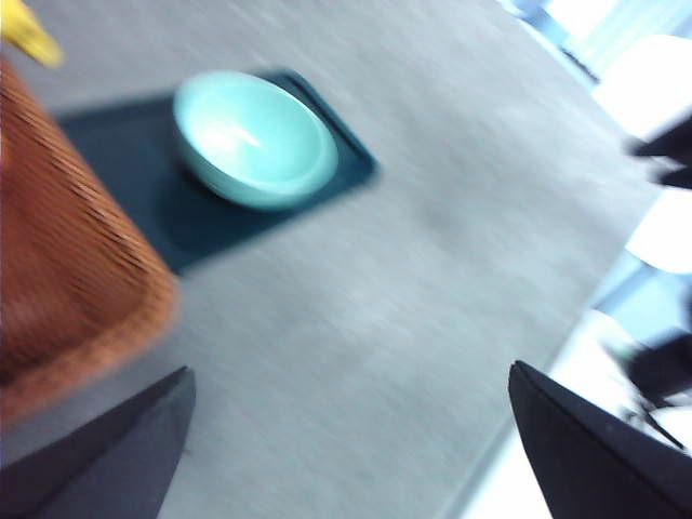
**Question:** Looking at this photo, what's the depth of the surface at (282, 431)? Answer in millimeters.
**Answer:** 331 mm from the camera.

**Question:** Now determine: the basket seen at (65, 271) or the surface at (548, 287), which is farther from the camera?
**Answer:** The surface at (548, 287).

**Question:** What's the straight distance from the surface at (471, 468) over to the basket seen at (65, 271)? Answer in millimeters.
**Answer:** I get 321 mm.

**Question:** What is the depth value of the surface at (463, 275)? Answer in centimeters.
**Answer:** 49.3 cm.

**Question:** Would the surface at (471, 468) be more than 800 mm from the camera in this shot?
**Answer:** No

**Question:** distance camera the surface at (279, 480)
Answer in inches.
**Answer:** I'd estimate 12.4 in.

